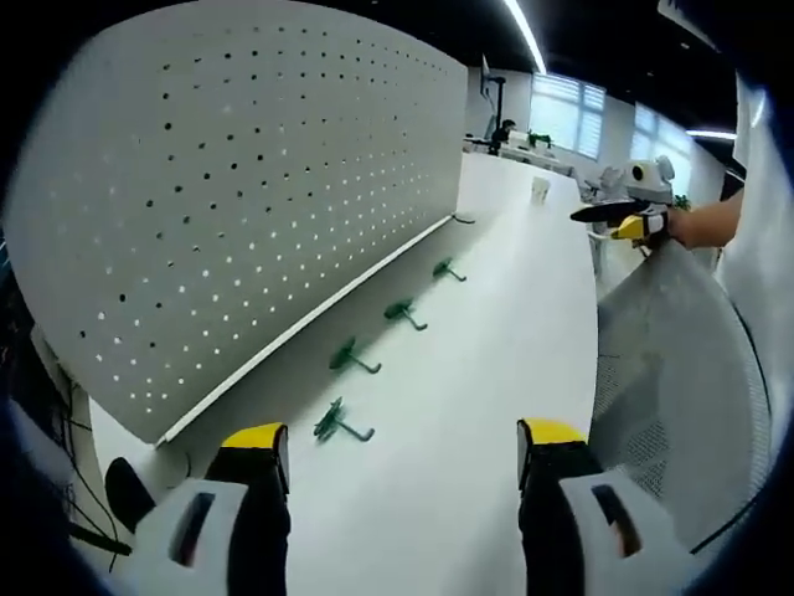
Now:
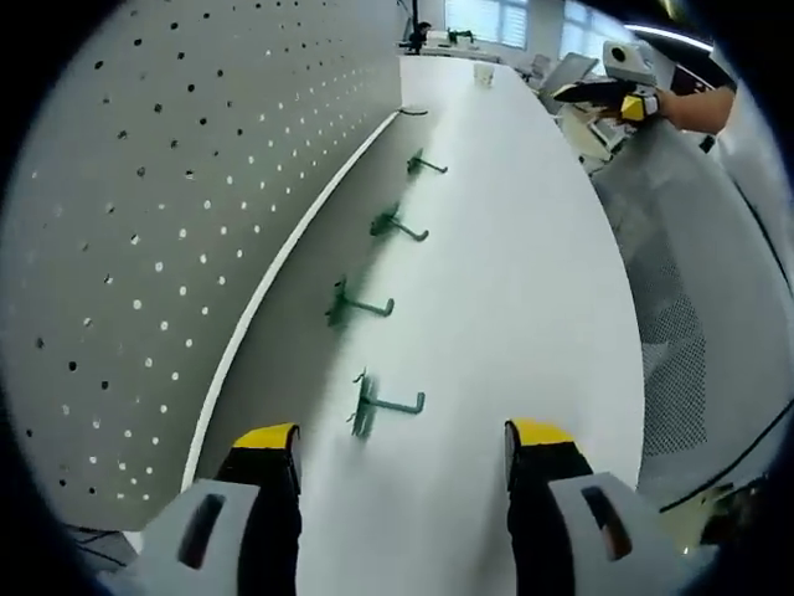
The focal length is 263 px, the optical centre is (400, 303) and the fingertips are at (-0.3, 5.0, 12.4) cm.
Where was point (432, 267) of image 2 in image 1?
[425, 349]
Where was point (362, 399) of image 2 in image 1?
[332, 417]
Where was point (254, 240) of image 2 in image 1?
[285, 303]
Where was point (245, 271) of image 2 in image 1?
[271, 323]
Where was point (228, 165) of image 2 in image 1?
[275, 223]
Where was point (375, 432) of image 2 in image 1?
[331, 441]
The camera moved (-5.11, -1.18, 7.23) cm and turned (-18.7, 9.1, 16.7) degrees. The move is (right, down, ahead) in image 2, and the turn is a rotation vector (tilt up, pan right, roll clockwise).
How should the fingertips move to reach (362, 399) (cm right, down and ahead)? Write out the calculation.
Same point in image 1: (332, 417)
Lens distortion: too large to triangulate
Depth ~ 15.7 cm
Right of the camera ~ -2.4 cm
Down from the camera ~ 6.0 cm
From the fingertips = (right, down, depth) - fingertips = (-2.4, 6.0, 15.7) - (-0.3, 5.0, 12.4) = (-2.1, 1.0, 3.3) cm
Is that point where the fingertips would close? no
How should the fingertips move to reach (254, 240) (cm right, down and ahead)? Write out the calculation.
Same point in image 1: (285, 303)
Lens distortion: too large to triangulate
Depth ~ 18.6 cm
Right of the camera ~ -11.9 cm
Down from the camera ~ -5.1 cm
From the fingertips = (right, down, depth) - fingertips = (-11.9, -5.1, 18.6) - (-0.3, 5.0, 12.4) = (-11.6, -10.1, 6.2) cm
Is that point where the fingertips would close? no
